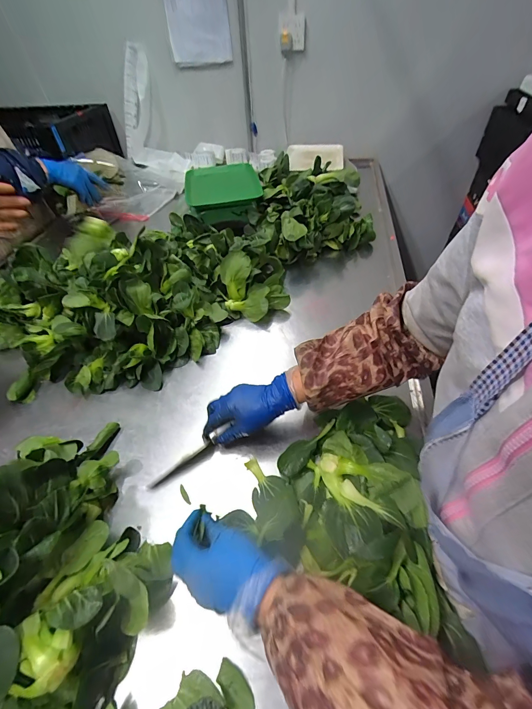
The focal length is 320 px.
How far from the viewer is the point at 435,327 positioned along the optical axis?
1.176 feet

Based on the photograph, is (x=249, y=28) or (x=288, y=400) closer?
(x=288, y=400)

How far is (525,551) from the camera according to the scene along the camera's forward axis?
184 millimetres

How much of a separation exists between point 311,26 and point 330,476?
4.590 feet

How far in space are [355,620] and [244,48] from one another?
149.0cm

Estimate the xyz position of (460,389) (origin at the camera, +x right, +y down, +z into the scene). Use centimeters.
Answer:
(15.6, 2.8, 25.2)

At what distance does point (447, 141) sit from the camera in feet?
4.14

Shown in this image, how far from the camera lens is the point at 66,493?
0.38 metres

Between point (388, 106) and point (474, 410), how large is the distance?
1.52 meters

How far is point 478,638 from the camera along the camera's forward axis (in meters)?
0.29

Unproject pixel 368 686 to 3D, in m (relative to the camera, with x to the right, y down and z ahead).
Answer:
(0.067, 0.215, 0.205)

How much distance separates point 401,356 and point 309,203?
642mm

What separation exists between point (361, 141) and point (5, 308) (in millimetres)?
1386

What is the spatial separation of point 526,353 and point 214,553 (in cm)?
31.6

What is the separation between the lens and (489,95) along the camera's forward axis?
1200mm

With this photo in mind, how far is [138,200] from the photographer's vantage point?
1054mm

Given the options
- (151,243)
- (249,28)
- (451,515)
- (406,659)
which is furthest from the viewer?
(249,28)

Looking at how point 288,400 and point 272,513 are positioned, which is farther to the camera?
point 288,400

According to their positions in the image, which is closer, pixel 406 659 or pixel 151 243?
pixel 406 659

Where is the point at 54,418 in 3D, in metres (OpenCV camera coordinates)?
(-0.355, 0.107, 0.530)

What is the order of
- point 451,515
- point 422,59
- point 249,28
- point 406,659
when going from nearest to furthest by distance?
point 406,659, point 451,515, point 249,28, point 422,59

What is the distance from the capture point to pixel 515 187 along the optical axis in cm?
22.2

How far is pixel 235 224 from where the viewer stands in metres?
0.95
